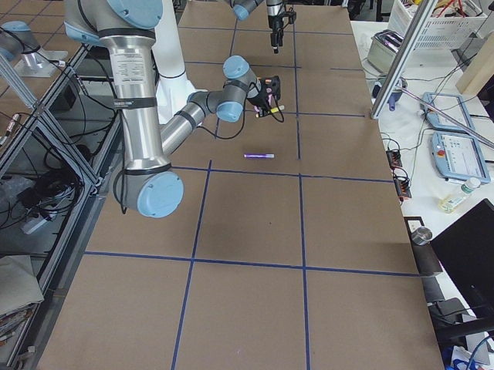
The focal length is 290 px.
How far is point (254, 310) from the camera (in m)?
0.930
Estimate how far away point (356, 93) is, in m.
1.563
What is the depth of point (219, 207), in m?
1.150
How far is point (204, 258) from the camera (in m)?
1.029
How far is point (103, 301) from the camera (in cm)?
94.5
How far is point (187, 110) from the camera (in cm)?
92.6
